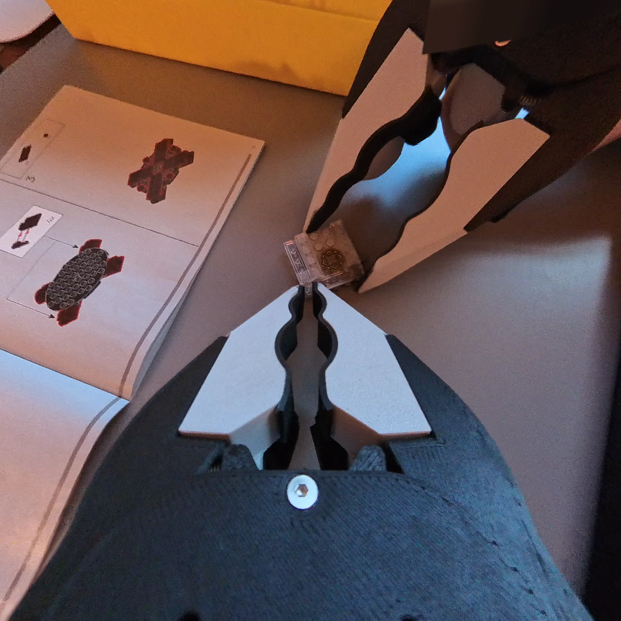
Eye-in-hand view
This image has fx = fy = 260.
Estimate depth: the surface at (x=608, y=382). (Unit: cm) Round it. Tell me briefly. The surface at (x=608, y=382) is at a depth of 15cm.
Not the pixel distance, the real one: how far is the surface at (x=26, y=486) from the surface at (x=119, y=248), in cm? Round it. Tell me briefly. The distance of the surface at (x=26, y=486) from the surface at (x=119, y=248) is about 13cm.
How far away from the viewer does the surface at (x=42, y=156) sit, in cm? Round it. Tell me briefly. Along the camera's viewing axis, the surface at (x=42, y=156) is 19cm out.
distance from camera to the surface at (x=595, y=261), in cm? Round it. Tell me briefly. The estimated depth of the surface at (x=595, y=261) from the camera is 17cm.
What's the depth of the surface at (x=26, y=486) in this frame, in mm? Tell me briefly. The estimated depth of the surface at (x=26, y=486) from the camera is 127mm.
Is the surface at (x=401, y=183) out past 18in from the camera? No
